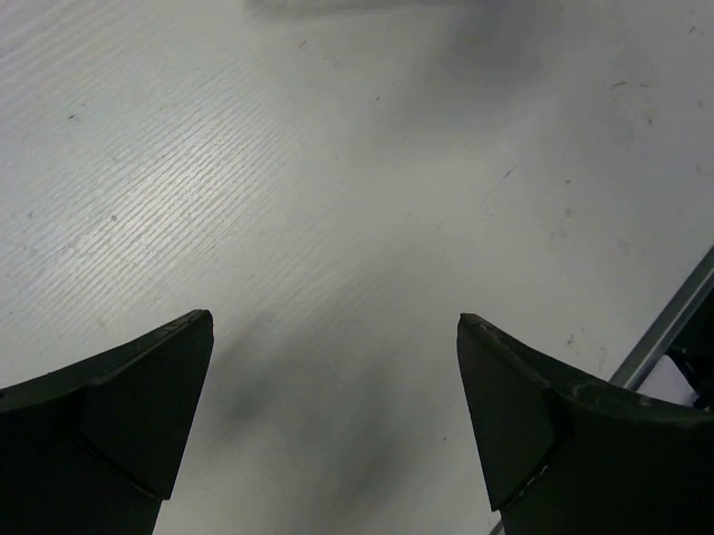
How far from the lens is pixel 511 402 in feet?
0.32

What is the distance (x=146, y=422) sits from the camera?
0.10 metres

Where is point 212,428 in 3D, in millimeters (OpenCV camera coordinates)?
(-73, 84, 234)

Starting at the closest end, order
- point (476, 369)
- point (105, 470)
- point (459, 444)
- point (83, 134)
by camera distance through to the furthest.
point (105, 470) → point (476, 369) → point (83, 134) → point (459, 444)

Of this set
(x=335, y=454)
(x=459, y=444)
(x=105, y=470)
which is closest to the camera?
(x=105, y=470)

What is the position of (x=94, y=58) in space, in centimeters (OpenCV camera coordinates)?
(-13.0, -10.9, 22.1)

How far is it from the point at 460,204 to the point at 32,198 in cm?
23.3

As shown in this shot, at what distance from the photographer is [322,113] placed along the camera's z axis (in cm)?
25.2

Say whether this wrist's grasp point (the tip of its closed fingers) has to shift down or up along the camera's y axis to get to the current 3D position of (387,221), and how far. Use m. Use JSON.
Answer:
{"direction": "up", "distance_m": 0.047}

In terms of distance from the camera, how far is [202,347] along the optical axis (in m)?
0.14

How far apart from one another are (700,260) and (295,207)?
305mm

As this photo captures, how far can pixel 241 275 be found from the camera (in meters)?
0.24

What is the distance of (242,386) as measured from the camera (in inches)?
9.36

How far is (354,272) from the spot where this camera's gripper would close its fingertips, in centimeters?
10.7

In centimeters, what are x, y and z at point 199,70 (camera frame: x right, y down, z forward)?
(-8.0, -10.8, 23.4)

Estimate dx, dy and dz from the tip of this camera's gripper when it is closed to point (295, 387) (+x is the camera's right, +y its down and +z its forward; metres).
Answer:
(-0.025, 0.048, 0.096)

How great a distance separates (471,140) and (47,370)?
269 mm

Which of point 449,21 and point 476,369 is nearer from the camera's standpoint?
point 476,369

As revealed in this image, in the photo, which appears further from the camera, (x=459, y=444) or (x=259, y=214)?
(x=459, y=444)

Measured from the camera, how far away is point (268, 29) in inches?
9.61

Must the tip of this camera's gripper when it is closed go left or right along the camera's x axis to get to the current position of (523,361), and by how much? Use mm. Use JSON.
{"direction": "right", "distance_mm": 45}

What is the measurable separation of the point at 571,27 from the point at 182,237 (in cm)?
29.2

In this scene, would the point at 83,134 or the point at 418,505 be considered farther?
the point at 418,505

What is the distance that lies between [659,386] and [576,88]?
21.7cm

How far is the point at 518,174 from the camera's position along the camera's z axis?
0.933ft

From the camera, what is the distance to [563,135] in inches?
11.57

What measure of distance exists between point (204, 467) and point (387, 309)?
0.13 m
